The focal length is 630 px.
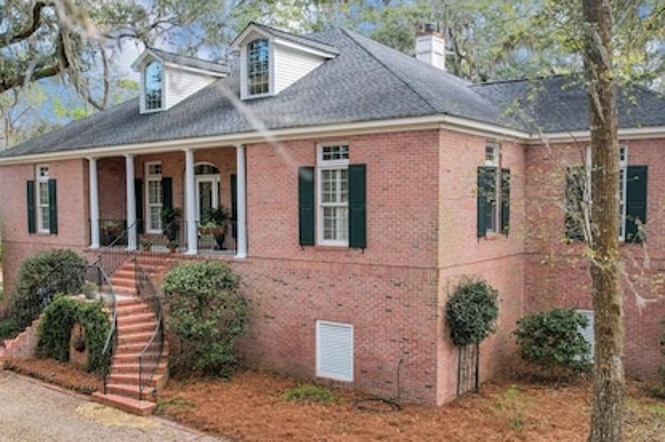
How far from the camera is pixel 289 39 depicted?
15.1 meters

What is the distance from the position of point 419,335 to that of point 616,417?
4.54 metres

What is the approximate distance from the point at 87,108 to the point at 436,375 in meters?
30.4

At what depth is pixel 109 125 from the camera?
18814 millimetres

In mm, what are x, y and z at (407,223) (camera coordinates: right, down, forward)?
(1398, 55, 11837)

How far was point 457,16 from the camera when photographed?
2859cm

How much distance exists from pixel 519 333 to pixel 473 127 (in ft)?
15.5

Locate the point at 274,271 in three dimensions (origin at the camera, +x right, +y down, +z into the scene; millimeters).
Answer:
(-1245, 1092, 13472)

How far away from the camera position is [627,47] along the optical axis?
9.71 metres

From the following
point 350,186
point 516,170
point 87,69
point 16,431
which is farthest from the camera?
point 87,69

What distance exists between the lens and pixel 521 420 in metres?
10.9

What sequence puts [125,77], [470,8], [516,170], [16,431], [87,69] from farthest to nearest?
[125,77]
[470,8]
[87,69]
[516,170]
[16,431]

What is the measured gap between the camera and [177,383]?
12.6 metres

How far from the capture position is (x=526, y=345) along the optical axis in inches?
538

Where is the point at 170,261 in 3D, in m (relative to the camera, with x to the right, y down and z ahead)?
(-4.01, 1.02, 15.44)

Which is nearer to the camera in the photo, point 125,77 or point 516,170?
point 516,170

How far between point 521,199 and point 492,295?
137 inches

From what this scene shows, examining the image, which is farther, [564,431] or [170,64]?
[170,64]

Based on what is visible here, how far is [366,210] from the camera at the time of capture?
1229 centimetres

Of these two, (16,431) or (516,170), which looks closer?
(16,431)

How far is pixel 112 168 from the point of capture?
62.4 ft

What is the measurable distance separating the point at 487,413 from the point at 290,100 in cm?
790

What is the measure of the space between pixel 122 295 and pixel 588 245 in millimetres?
11016
